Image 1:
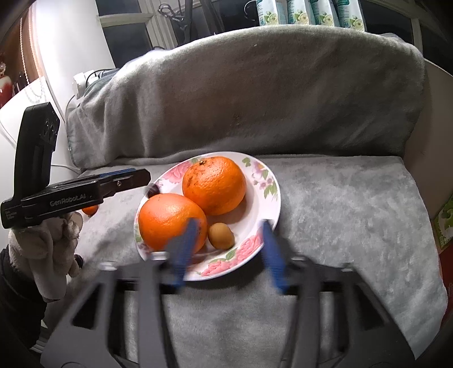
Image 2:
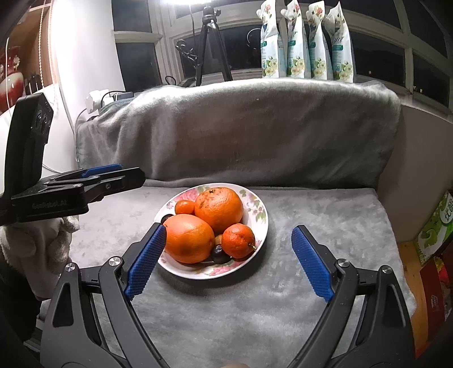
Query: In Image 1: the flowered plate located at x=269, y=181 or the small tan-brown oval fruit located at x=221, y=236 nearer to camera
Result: small tan-brown oval fruit
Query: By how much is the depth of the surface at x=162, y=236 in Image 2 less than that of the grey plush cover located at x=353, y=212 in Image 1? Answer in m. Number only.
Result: 0.052
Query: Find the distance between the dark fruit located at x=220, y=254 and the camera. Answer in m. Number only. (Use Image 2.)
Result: 0.200
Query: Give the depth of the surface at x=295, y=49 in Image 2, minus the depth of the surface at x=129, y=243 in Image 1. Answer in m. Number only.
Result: 0.105
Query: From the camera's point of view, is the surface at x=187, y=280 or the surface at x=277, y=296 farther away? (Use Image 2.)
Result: surface at x=187, y=280
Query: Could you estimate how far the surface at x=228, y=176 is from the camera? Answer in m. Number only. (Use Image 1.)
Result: 0.180
